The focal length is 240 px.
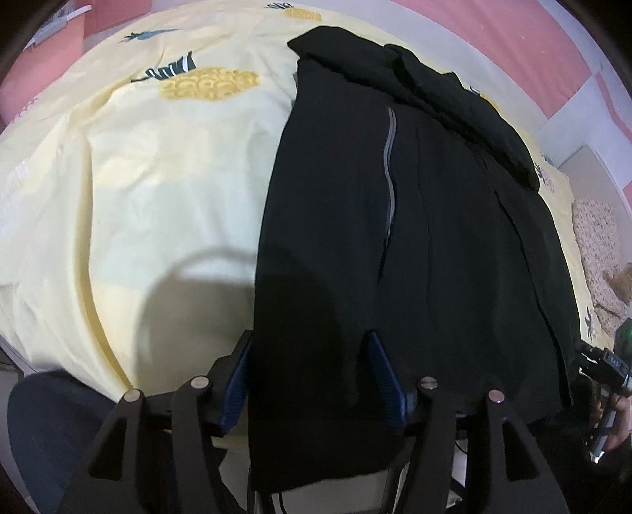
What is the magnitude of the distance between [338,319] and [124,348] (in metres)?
0.114

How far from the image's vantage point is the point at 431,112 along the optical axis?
24.8 cm

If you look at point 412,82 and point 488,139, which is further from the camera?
point 488,139

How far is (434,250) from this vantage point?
0.147 m

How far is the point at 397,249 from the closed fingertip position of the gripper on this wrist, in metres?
0.070

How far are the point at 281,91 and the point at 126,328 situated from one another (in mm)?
250

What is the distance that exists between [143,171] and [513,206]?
14.19 inches

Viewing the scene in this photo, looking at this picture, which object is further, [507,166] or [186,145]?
[507,166]

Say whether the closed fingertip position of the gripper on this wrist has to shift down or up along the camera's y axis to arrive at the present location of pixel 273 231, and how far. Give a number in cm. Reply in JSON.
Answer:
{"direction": "up", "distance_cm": 5.6}

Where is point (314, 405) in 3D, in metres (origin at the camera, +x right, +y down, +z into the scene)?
(0.001, 0.061, 0.100)

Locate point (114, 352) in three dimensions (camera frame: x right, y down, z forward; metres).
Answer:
(-0.106, 0.043, 0.093)

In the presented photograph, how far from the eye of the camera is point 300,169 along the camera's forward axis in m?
0.138

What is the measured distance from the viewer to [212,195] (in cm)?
13.8

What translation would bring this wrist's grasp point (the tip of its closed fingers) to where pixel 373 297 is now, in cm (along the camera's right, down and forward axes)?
(3.2, -2.1, -0.6)

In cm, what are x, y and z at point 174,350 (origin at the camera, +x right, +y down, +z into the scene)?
(-7.0, 4.0, 10.5)

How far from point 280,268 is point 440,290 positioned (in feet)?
0.329

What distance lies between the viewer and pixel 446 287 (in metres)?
0.142

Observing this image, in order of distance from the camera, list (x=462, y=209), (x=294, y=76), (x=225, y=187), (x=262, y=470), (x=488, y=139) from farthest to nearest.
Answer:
(x=488, y=139), (x=294, y=76), (x=462, y=209), (x=225, y=187), (x=262, y=470)

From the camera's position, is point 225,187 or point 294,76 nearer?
point 225,187

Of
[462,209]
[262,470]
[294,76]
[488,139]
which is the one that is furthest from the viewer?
[488,139]

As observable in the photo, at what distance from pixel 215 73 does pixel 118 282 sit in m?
0.257

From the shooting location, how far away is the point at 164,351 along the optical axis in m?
0.103

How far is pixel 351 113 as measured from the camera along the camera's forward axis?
0.164 m

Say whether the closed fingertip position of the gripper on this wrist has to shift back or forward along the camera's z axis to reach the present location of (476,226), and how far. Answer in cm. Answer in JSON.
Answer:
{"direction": "forward", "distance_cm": 3.6}

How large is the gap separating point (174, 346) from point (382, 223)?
0.134 meters

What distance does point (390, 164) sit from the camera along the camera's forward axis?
0.514 feet

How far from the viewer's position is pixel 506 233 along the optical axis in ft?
0.588
